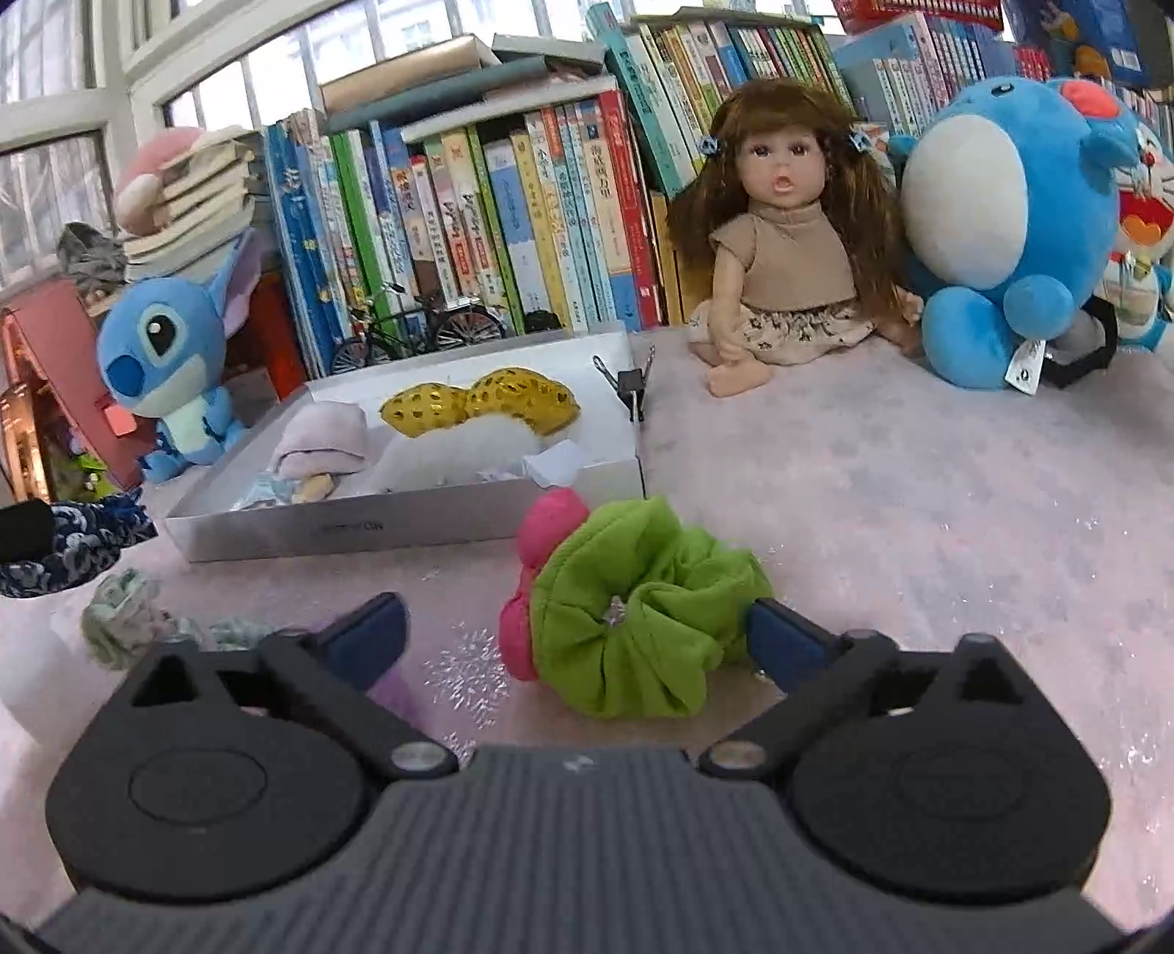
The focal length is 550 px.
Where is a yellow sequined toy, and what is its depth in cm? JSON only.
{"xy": [519, 392], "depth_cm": 29.8}
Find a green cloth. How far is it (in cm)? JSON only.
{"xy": [687, 588], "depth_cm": 14.0}
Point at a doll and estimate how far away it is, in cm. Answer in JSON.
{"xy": [789, 210], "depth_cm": 34.8}
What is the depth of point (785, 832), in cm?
4.2
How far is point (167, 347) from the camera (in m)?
0.351
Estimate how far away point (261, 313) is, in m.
0.466
